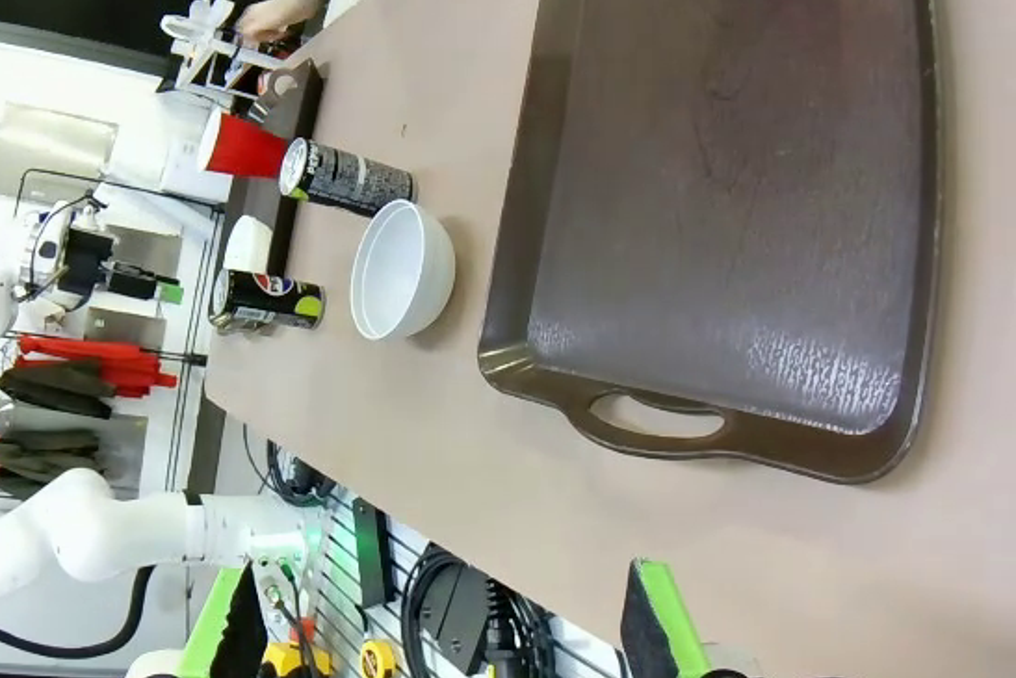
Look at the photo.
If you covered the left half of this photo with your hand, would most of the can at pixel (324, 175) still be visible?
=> no
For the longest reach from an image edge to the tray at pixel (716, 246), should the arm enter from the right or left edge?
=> left
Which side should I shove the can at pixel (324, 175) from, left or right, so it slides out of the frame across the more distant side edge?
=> left
